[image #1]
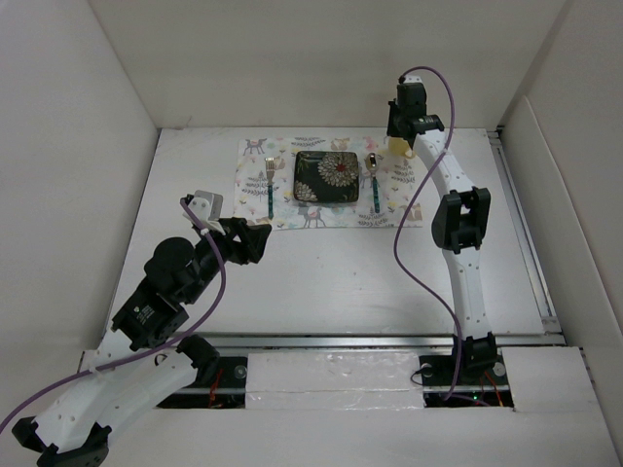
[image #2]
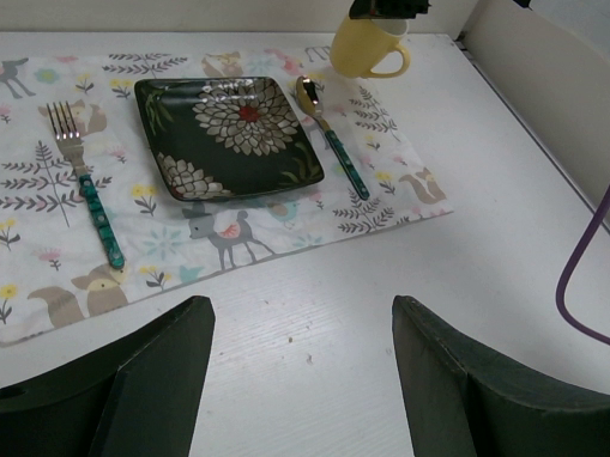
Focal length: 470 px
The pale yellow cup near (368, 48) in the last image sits 63 centimetres from the camera.
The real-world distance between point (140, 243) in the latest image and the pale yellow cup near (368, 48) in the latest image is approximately 39 centimetres.
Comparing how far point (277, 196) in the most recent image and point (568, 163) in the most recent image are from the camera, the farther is point (568, 163) in the most recent image.
